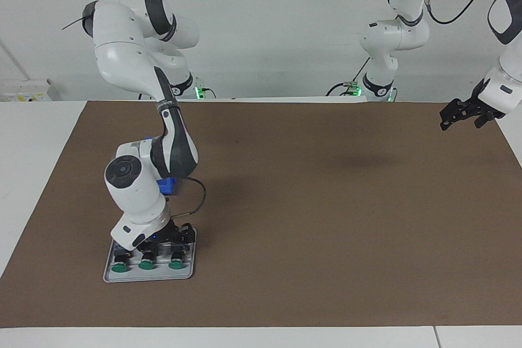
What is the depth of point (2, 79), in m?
1.833
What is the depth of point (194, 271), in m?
0.856
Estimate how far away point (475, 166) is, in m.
1.081
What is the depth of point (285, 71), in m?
1.906
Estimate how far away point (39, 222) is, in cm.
92.9
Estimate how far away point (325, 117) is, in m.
1.206
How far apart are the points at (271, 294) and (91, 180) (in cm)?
68.1
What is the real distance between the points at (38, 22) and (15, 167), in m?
0.962
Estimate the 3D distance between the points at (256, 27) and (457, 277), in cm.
143.0
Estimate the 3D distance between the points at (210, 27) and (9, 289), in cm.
137.2
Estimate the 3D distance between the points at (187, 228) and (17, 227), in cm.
54.6
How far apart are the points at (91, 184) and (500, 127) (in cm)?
146.6
